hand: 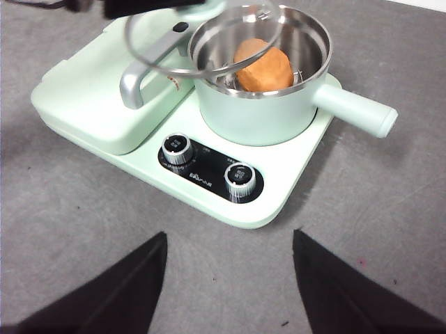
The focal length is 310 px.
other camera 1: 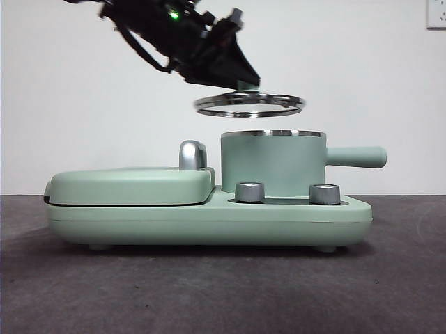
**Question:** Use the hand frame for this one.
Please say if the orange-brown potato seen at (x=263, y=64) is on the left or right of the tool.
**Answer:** right

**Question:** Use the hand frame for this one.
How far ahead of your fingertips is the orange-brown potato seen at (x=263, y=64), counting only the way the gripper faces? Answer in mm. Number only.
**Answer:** 247

